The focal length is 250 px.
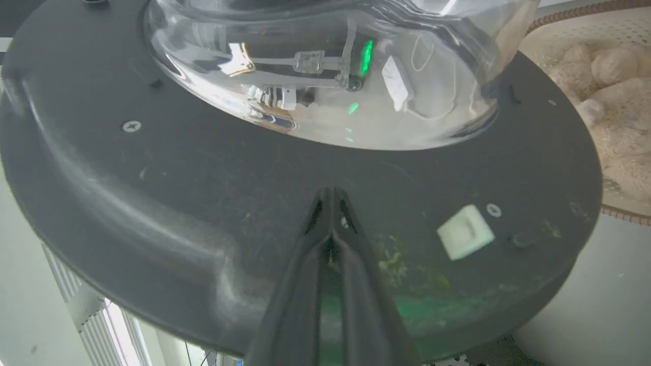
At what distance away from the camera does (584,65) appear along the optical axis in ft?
1.163

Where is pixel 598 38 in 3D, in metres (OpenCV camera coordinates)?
(0.398, -0.205, 0.336)

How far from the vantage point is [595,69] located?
34.2 cm

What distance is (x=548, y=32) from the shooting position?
0.354 metres

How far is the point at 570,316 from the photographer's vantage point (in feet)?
1.463

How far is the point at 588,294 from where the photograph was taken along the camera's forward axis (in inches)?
16.60

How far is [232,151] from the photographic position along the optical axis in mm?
133

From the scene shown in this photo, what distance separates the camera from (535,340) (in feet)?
1.661

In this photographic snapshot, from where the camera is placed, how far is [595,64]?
1.125ft

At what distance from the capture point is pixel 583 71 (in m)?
0.351
